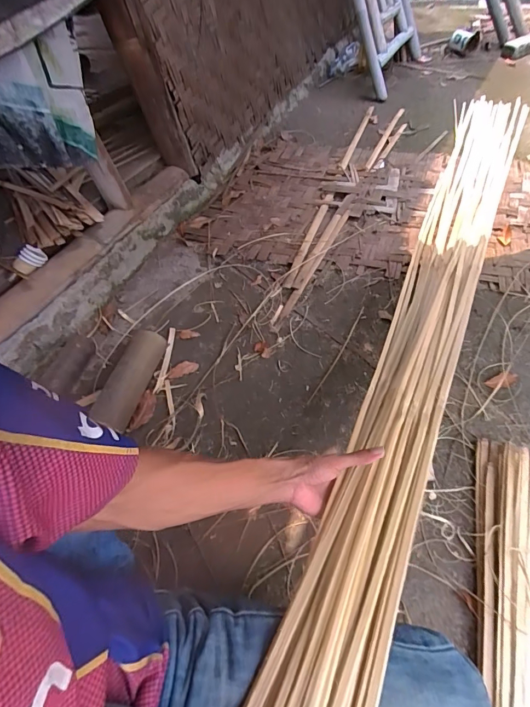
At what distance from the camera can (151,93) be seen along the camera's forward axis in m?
1.10

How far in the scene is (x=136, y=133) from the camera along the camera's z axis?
1.29m

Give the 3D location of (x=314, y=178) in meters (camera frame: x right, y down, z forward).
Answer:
(0.189, -0.659, 1.376)

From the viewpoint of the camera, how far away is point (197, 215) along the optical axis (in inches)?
51.95

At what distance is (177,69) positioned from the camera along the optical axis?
1085 mm

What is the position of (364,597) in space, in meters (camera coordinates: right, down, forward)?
(0.114, 0.270, 0.439)

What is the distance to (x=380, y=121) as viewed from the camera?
1553mm

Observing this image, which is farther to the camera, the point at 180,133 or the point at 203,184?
the point at 203,184

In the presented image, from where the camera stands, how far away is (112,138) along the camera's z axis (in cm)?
130.1

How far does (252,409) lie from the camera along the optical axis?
2.900 ft

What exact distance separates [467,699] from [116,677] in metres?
0.34

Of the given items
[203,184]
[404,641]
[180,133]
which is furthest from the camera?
[203,184]

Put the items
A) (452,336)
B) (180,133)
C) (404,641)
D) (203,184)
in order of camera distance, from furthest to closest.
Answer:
(203,184) → (180,133) → (452,336) → (404,641)

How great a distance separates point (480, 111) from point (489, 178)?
22.17 inches

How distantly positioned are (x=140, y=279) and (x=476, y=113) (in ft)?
5.07

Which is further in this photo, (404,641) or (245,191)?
(245,191)

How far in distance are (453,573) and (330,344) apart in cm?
52.3

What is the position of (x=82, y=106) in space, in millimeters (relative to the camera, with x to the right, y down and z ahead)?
(-403, -554, 854)

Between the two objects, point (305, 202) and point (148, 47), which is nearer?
point (148, 47)

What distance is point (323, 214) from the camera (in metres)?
1.25

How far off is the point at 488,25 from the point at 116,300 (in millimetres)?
2484

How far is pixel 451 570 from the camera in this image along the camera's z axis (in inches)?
25.36

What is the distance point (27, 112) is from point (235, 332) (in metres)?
0.62
